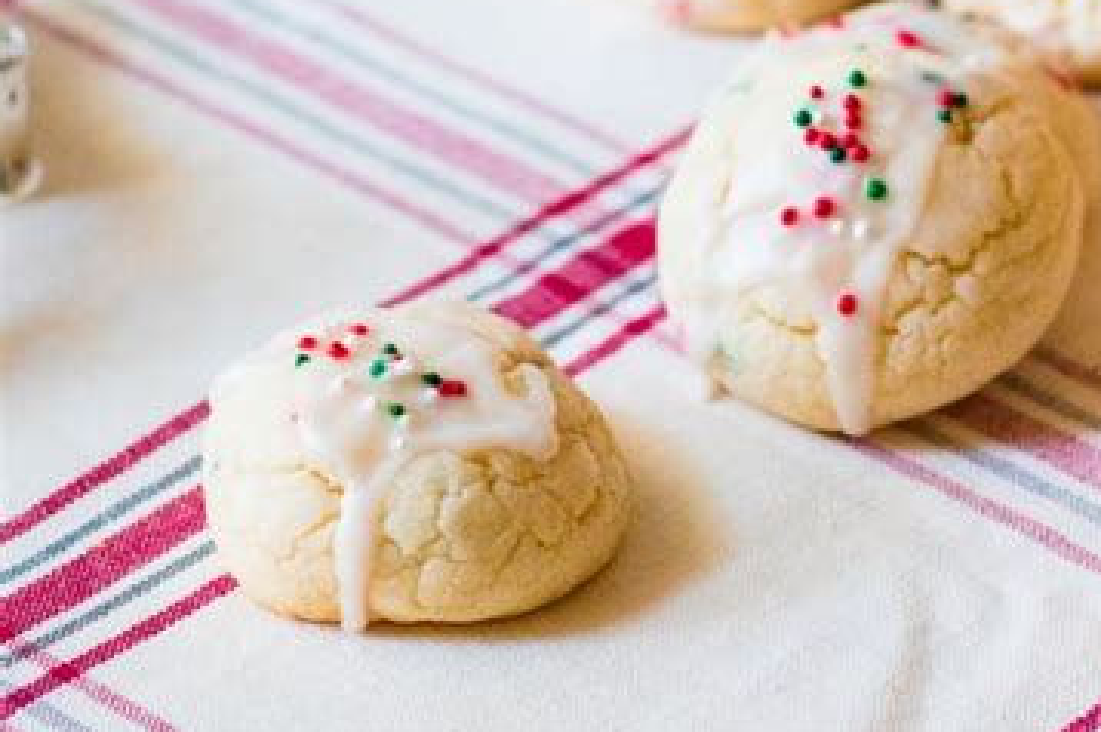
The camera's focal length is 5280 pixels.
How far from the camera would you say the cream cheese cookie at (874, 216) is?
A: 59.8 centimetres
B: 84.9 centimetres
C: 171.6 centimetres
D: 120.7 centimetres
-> A
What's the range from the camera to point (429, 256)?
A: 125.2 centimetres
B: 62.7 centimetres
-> B
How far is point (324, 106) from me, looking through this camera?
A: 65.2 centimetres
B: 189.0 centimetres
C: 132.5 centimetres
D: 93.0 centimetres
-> A
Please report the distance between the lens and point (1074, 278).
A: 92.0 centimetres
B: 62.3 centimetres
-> B
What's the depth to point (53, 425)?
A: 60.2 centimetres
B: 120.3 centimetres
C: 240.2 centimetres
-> A
